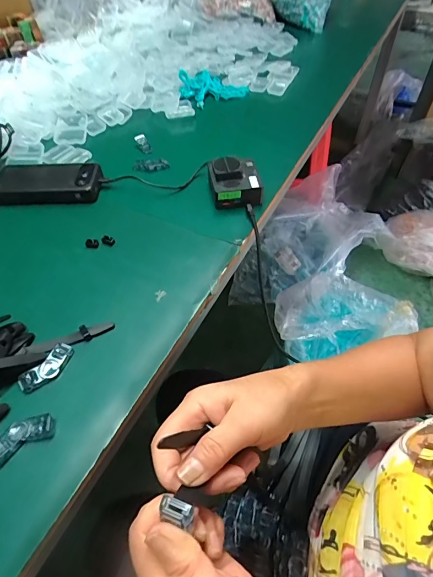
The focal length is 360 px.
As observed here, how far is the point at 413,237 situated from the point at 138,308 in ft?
3.976

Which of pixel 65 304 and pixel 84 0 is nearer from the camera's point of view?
pixel 65 304

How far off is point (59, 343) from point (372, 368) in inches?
12.60

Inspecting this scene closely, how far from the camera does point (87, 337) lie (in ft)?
1.320

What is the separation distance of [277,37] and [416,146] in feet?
2.340

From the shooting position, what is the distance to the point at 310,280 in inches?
36.45

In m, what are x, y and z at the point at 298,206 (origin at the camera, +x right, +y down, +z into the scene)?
(0.331, -0.331, 1.451)

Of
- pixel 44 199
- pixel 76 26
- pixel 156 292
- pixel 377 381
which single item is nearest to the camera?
pixel 377 381

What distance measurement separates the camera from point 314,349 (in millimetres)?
872

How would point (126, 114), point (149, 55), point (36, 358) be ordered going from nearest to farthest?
point (36, 358)
point (126, 114)
point (149, 55)

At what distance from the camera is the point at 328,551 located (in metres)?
0.337

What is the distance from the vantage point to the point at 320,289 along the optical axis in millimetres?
934

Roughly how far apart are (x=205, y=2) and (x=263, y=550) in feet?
4.351

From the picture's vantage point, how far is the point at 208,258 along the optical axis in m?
0.480

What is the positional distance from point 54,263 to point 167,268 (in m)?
0.155

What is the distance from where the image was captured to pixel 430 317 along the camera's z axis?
4.015 ft

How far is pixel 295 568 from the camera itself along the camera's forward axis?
1.146ft

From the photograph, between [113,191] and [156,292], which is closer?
[156,292]

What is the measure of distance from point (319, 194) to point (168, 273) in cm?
107.7

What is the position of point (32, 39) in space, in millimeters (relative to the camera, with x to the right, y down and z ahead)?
(-483, -655, 943)

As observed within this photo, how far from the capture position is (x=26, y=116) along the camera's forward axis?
2.178 ft

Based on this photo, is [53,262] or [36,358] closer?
[36,358]

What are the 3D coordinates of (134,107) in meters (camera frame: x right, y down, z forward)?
(-0.162, -0.359, 0.709)
